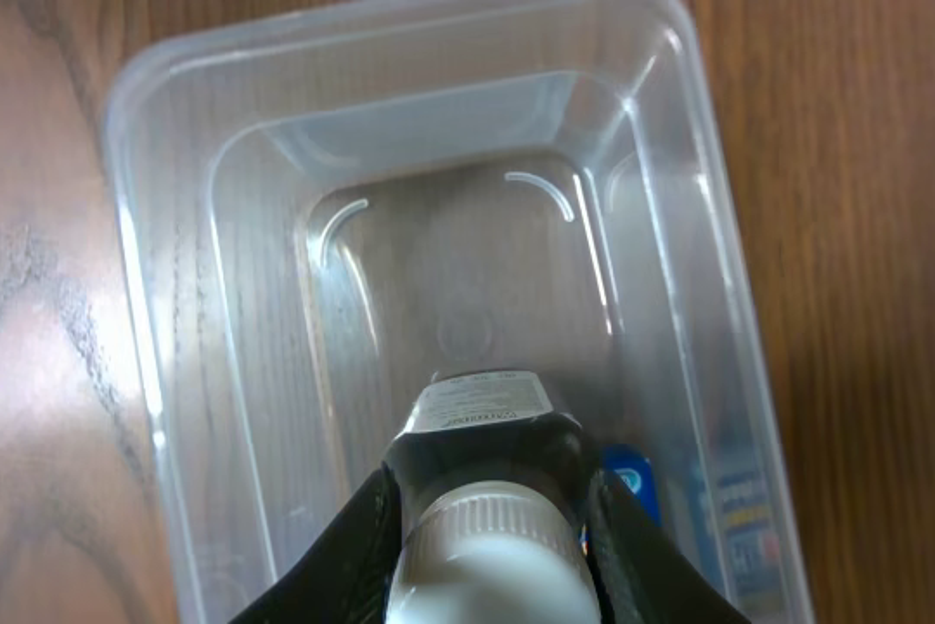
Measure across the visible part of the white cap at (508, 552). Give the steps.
True size ≈ 2.5 cm
Edges: (402, 552), (580, 552)
Apparent size = 580 - 402 = 178 px
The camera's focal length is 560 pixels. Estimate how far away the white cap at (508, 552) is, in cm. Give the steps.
Depth = focal length * true size / apparent size = 560 * 2.5 / 178 = 7.9 cm
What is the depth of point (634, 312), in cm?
22.2
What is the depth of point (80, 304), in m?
0.22
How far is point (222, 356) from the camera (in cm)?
21.7
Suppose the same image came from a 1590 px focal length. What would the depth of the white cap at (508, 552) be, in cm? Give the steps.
Depth = focal length * true size / apparent size = 1590 * 2.5 / 178 = 22.3 cm
